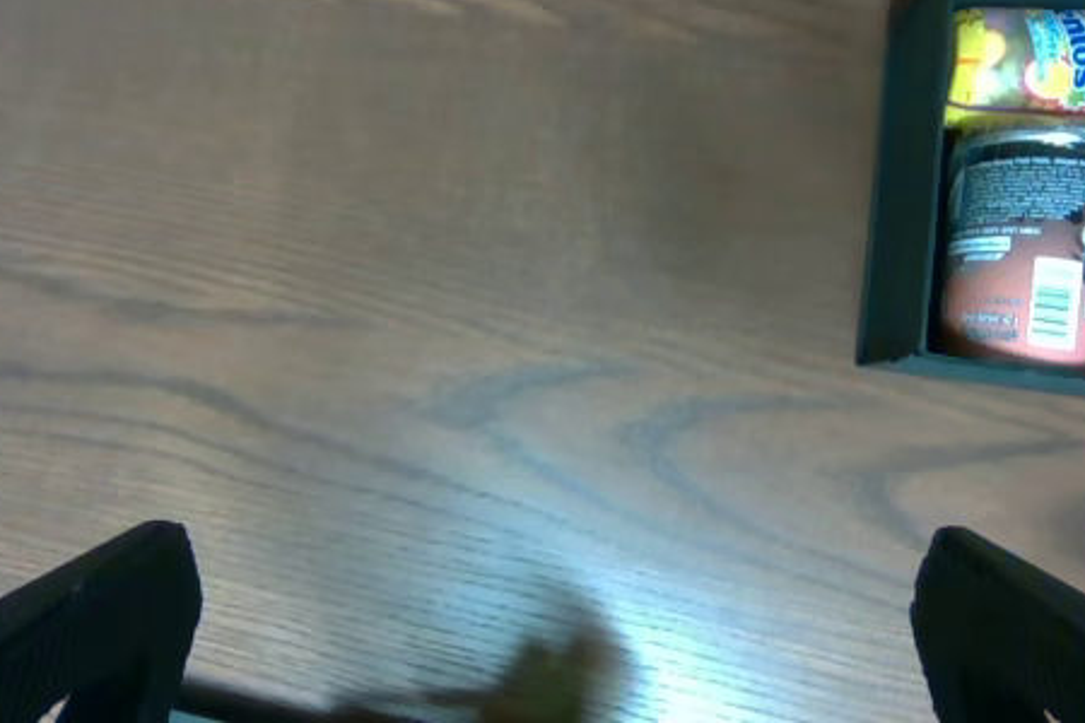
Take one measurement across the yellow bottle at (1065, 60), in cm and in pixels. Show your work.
Physical size ≈ 5.1 cm
Opposite edges: (1062, 120), (1068, 10)
Size in pixels = √((1068 − 1062)² + (120 − 10)²) = 110 px
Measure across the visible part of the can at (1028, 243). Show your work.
Physical size ≈ 10.1 cm
Opposite edges: (1017, 359), (1040, 129)
Size in pixels = √((1040 − 1017)² + (359 − 129)²) = 231 px
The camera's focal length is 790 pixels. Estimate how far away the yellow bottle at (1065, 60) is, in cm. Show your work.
Depth = focal length × physical size / size in pixels = 790 × 5.1 / 110 = 36.6 cm
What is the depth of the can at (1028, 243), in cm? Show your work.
Depth = focal length × physical size / size in pixels = 790 × 10.1 / 231 = 34.5 cm
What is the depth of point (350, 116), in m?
0.443
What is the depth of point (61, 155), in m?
0.462
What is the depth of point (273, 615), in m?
0.406
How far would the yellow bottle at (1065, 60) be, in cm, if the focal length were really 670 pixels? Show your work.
Depth = focal length × physical size / size in pixels = 670 × 5.1 / 110 = 31.1 cm
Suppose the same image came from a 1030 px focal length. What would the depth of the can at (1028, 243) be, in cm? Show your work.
Depth = focal length × physical size / size in pixels = 1030 × 10.1 / 231 = 45.0 cm
